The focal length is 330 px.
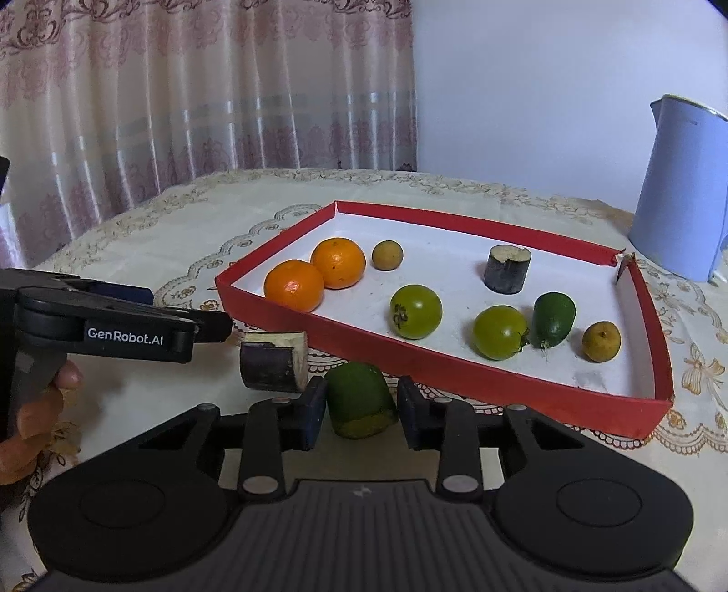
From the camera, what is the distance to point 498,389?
0.163 metres

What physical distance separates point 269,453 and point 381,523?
3.1 cm

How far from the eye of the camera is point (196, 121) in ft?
2.558

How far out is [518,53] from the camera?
0.770 metres

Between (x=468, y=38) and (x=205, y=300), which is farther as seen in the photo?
(x=468, y=38)

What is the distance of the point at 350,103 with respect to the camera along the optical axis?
105.4cm

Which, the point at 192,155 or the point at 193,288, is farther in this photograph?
the point at 192,155

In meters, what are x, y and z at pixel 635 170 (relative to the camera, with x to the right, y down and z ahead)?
(0.796, -0.385, 0.691)

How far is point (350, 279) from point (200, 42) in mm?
900

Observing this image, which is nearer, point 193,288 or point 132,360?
point 132,360

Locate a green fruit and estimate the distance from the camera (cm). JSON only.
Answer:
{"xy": [359, 401], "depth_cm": 12.1}

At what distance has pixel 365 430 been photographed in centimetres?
12.6

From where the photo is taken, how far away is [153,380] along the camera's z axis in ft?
0.641

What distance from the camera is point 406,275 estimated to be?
11.29 inches

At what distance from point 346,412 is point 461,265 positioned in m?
0.215

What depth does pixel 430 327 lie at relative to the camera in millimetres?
208

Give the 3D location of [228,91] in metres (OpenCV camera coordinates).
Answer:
(-0.362, -0.577, 0.752)

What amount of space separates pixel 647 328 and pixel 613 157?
0.884 metres
